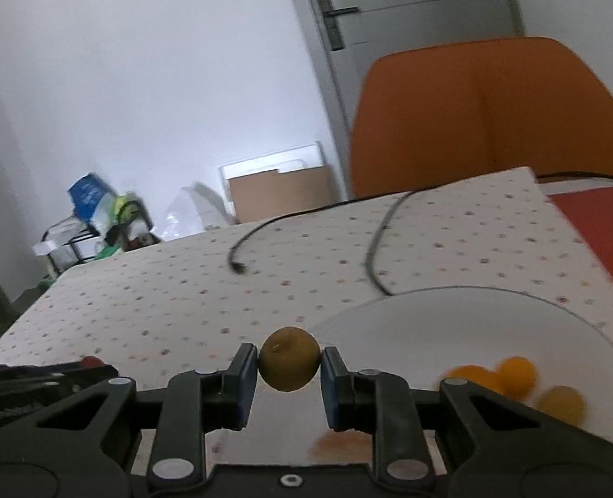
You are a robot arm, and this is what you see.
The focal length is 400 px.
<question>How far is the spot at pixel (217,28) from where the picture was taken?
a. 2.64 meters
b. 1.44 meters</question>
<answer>b. 1.44 meters</answer>
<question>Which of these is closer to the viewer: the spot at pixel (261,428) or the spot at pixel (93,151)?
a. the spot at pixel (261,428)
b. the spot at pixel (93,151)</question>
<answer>a. the spot at pixel (261,428)</answer>
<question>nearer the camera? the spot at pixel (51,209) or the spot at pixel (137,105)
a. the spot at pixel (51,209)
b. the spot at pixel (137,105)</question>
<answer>b. the spot at pixel (137,105)</answer>
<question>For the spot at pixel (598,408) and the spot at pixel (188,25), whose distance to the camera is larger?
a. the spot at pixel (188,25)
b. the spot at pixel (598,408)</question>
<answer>a. the spot at pixel (188,25)</answer>
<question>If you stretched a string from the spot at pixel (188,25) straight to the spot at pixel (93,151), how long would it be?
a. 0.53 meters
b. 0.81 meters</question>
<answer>b. 0.81 meters</answer>
